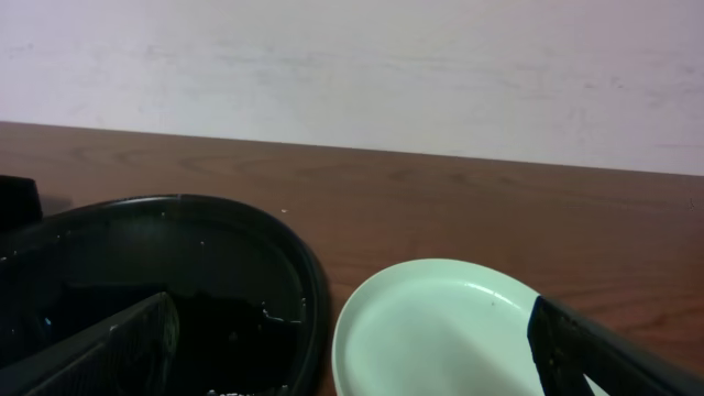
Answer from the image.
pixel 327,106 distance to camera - 58.8 centimetres.
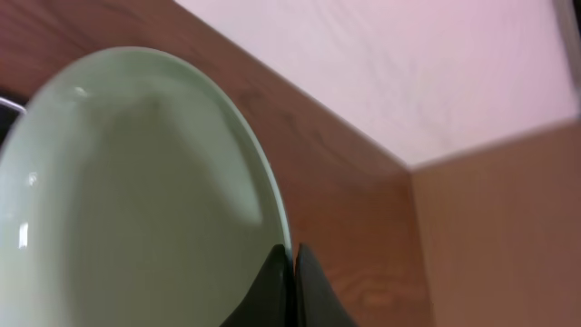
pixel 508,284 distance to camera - 58.3 centimetres.
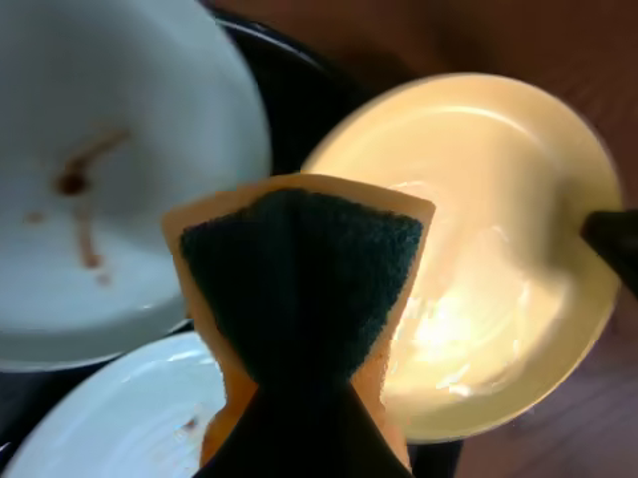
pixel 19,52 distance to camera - 18.3 centimetres.
